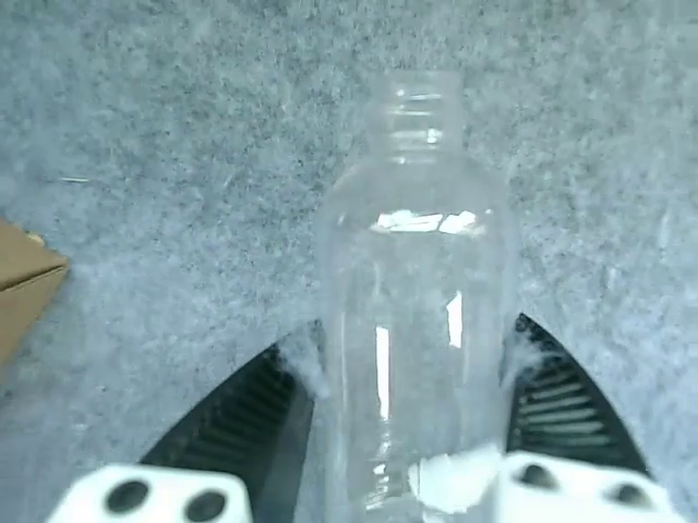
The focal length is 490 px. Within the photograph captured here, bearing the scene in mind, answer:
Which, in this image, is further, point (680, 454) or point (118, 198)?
point (680, 454)

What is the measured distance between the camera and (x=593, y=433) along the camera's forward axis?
8.3 cm

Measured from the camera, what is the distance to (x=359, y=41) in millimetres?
148

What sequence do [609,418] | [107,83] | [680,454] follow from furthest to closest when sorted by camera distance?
[680,454] > [107,83] > [609,418]

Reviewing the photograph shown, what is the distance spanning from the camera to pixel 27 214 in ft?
0.506

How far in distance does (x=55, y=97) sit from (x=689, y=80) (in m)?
0.195

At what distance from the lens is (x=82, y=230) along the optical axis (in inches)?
6.15

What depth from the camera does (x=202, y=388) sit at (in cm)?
16.9

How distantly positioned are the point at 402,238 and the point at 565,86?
2.73 inches

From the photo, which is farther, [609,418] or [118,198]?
[118,198]

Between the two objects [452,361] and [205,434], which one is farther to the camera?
[452,361]

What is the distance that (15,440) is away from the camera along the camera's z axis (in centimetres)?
16.9

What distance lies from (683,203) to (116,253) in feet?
0.607

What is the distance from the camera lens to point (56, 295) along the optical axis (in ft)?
0.525

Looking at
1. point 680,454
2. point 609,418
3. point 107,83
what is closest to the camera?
point 609,418

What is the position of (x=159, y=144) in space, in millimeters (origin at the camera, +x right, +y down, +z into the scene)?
(-58, -35, 152)

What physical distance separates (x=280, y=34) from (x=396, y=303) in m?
0.088

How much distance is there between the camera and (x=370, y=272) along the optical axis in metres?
0.150

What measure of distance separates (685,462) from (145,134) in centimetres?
22.1

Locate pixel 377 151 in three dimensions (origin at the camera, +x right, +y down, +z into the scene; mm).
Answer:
(9, -33, 154)

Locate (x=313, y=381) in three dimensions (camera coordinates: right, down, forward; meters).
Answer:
(-0.008, 0.028, 0.113)

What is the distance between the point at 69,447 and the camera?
0.560ft

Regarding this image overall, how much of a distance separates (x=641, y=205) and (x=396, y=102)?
0.087m
